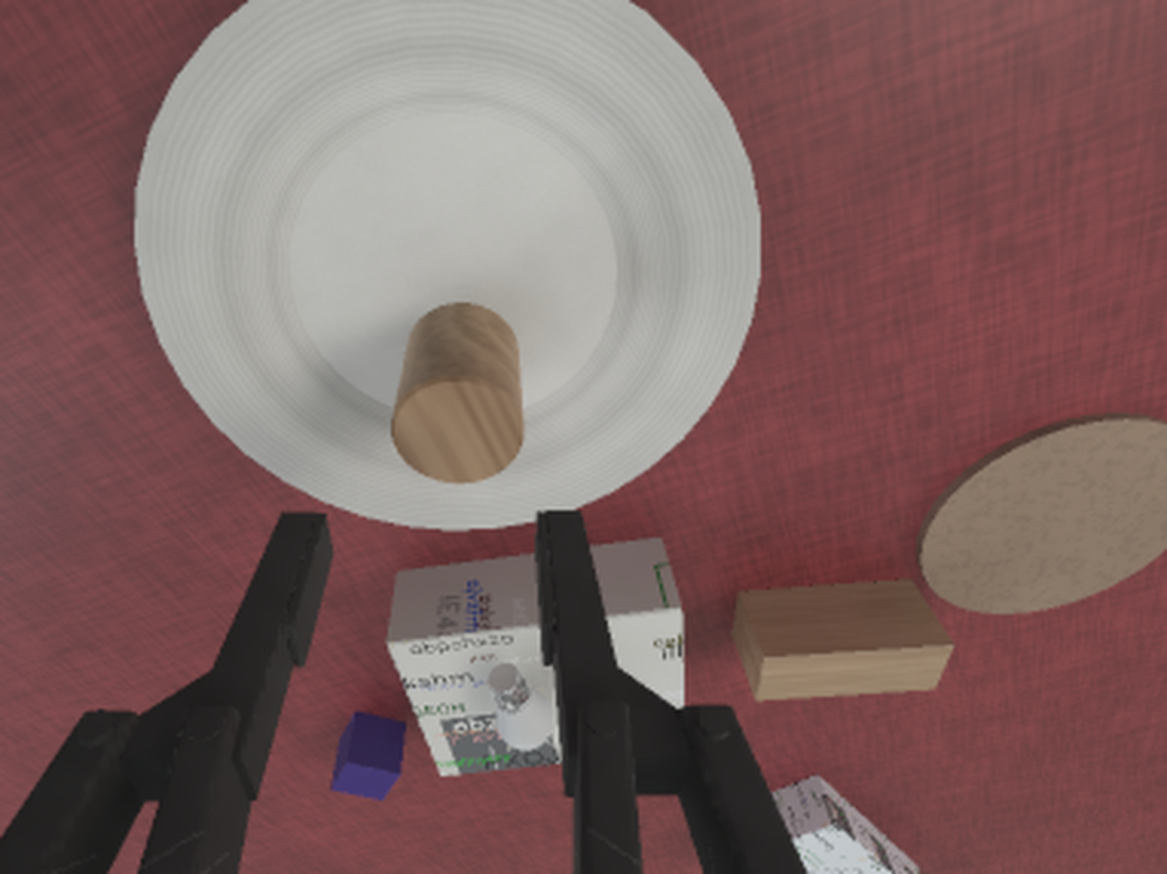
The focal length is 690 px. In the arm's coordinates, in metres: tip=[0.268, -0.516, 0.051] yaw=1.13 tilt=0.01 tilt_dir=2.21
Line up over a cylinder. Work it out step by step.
Cylinder: at (459, 395)
Going straight down, the gripper lands at: (444, 412)
Gap right in the picture ≈ 0.004 m
Gap up in the picture ≈ 0.005 m
Picture right, in the arm's axes = (cos(yaw), sin(yaw)) = (cos(1.13), sin(1.13)) = (0.427, 0.904)
Picture up, in the arm's axes = (-sin(yaw), cos(yaw)) = (-0.904, 0.427)
Move = gap right * picture right + gap up * picture up = 0.004 * (0.427, 0.904) + 0.005 * (-0.904, 0.427) = (-0.003, 0.006) m
New position = tip + move = (0.268, -0.516) + (-0.003, 0.006) = (0.265, -0.510) m
Distance to move = sqrt((-0.003)^2 + 0.006^2) = 0.007 m
Lined up before the move (within 0.02 m)? 0.007 < 0.02, so yes
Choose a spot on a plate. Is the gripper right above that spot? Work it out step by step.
Plate: at (444, 190)
Going straight down, the gripper lands at: (444, 412)
Gap right in the picture ≈ 0.000 m
Gap up in the picture ≈ 0.042 m
Picture right, in the arm's axes = (cos(yaw), sin(yaw)) = (cos(1.13), sin(1.13)) = (0.427, 0.904)
Picture up, in the arm's axes = (-sin(yaw), cos(yaw)) = (-0.904, 0.427)
Move = gap right * picture right + gap up * picture up = 0.000 * (0.427, 0.904) + 0.042 * (-0.904, 0.427) = (-0.038, 0.018) m
New position = tip + move = (0.268, -0.516) + (-0.038, 0.018) = (0.230, -0.498) m
Distance to move = sqrt((-0.038)^2 + 0.018^2) = 0.042 m
Lined up (within 0.02 m)? 0.042 >= 0.02, so no
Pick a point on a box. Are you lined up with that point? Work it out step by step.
Box: at (502, 627)
Going straight down, the gripper lands at: (444, 412)
Gap right in the picture ≈ 0.015 m
Gap up in the picture ≈ -0.098 m
Picture right, in the arm's axes = (cos(yaw), sin(yaw)) = (cos(1.13), sin(1.13)) = (0.427, 0.904)
Picture up, in the arm's axes = (-sin(yaw), cos(yaw)) = (-0.904, 0.427)
Move = gap right * picture right + gap up * picture up = 0.015 * (0.427, 0.904) + (-0.098) * (-0.904, 0.427) = (0.095, -0.028) m
New position = tip + move = (0.268, -0.516) + (0.095, -0.028) = (0.363, -0.544) m
Distance to move = sqrt(0.095^2 + (-0.028)^2) = 0.099 m
Lined up (within 0.02 m)? 0.099 >= 0.02, so no
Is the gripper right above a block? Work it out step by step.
Block: at (838, 640)
Going straight down, the gripper lands at: (444, 412)
Gap right in the picture ≈ 0.138 m
Gap up in the picture ≈ -0.115 m
Picture right, in the arm's axes = (cos(yaw), sin(yaw)) = (cos(1.13), sin(1.13)) = (0.427, 0.904)
Picture up, in the arm's axes = (-sin(yaw), cos(yaw)) = (-0.904, 0.427)
Move = gap right * picture right + gap up * picture up = 0.138 * (0.427, 0.904) + (-0.115) * (-0.904, 0.427) = (0.163, 0.076) m
New position = tip + move = (0.268, -0.516) + (0.163, 0.076) = (0.431, -0.440) m
Distance to move = sqrt(0.163^2 + 0.076^2) = 0.180 m
Lined up (within 0.02 m)? 0.180 >= 0.02, so no
